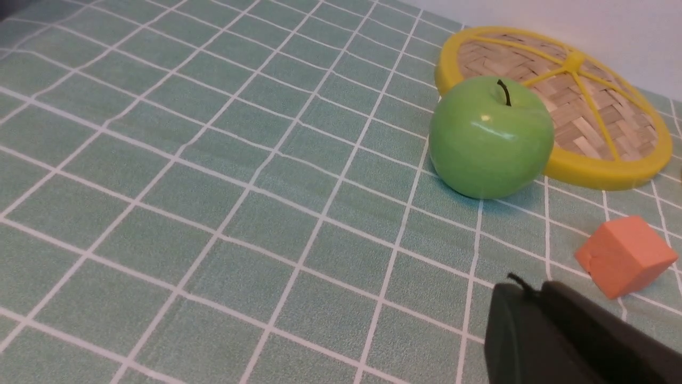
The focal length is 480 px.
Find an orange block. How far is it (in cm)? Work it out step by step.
Location: (624, 255)
Opposite edges: (594, 282), (653, 230)
Size in pixels = sqrt((653 - 594)^2 + (282 - 230)^2) = 79 px
Actual size: about 4.8 cm
Depth = focal length * actual size / size in pixels = 480 * 4.8 / 79 = 29.2 cm
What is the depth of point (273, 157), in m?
0.31
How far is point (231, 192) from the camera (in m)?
0.28
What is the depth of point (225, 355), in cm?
21.4
